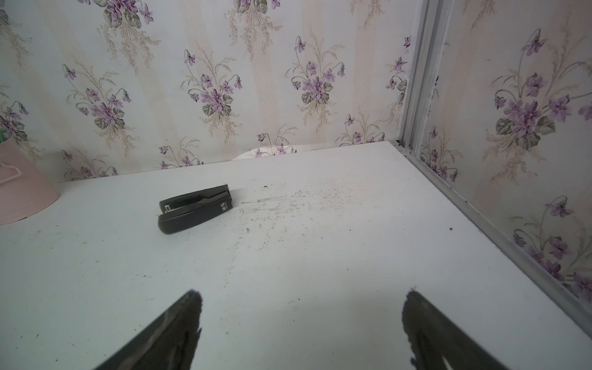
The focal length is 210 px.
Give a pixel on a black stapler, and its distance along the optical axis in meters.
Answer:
(195, 208), 0.306 meters

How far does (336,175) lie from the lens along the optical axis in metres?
0.38

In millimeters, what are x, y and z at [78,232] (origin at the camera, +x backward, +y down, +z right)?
(-325, 71, -344)

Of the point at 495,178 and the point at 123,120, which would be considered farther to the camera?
the point at 123,120

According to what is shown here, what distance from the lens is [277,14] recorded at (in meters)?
0.41

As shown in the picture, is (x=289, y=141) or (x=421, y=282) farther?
(x=289, y=141)

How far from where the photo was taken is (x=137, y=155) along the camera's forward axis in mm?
511

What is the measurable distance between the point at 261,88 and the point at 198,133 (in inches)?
7.22

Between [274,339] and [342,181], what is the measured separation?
0.24 meters

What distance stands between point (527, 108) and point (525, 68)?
0.152ft

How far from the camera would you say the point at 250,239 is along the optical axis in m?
0.28

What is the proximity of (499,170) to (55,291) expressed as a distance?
0.60 m

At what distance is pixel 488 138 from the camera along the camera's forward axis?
321mm

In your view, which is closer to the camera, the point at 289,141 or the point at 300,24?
the point at 300,24

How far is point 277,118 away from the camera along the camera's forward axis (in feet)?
1.65

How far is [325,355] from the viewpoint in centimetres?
17.2

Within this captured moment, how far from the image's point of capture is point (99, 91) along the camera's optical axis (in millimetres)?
440

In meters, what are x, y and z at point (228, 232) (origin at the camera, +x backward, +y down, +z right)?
(-0.292, 0.064, -0.097)
